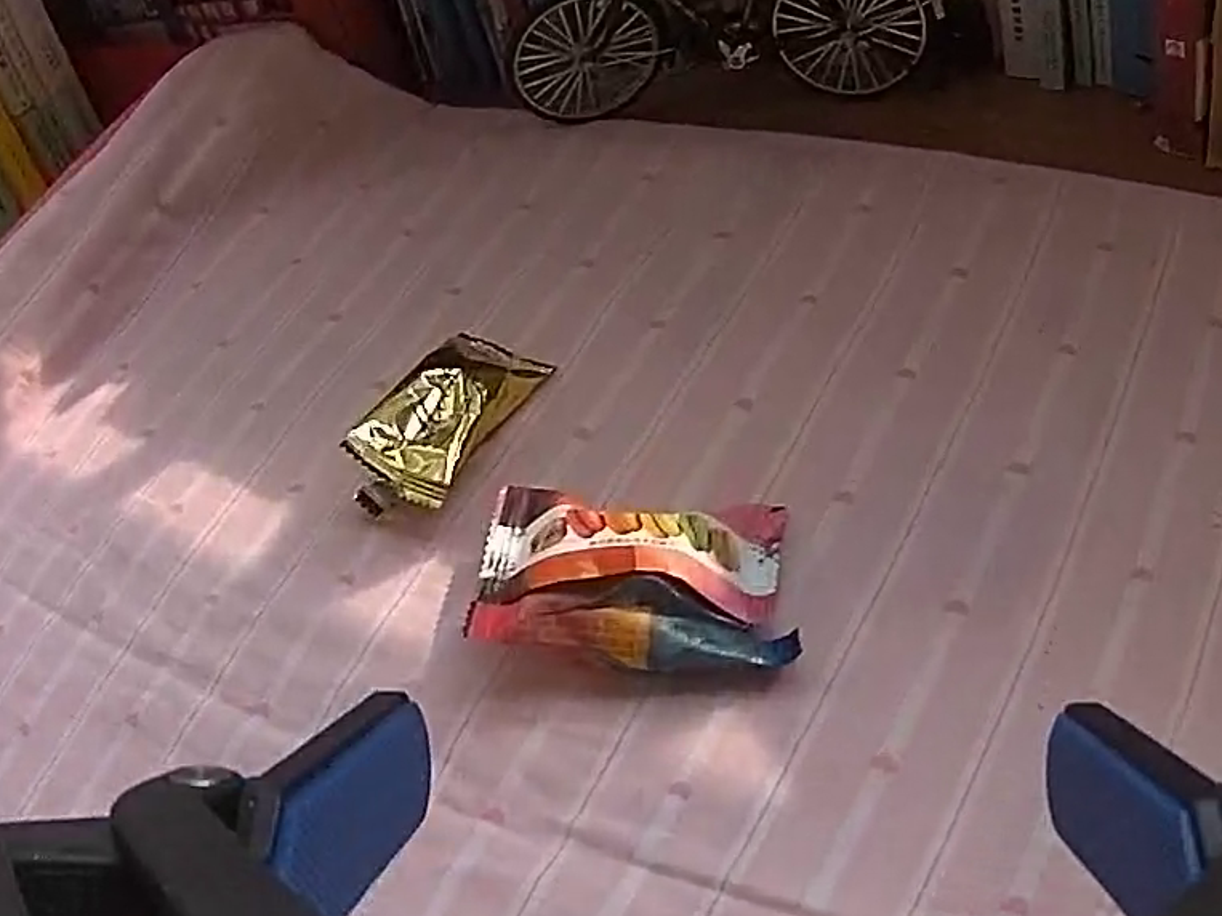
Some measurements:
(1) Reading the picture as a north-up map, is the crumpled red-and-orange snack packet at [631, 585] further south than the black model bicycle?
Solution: Yes
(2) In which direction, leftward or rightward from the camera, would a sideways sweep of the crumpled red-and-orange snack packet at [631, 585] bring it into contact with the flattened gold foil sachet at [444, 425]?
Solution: Leftward
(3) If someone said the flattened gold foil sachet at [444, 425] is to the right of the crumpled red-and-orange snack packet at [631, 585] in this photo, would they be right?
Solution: No
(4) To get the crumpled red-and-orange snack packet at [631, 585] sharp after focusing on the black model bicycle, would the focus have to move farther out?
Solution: No
